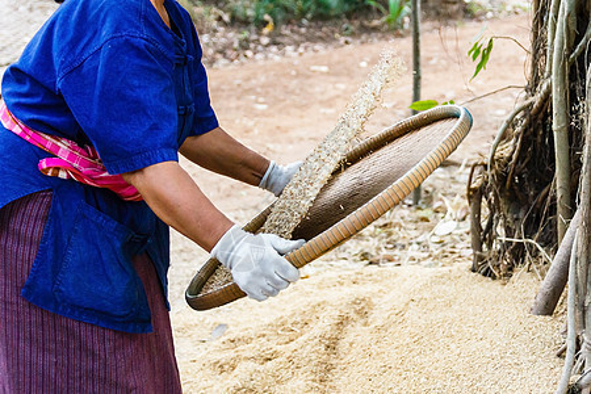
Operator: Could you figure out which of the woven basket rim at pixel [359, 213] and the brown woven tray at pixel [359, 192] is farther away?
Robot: The brown woven tray is farther.
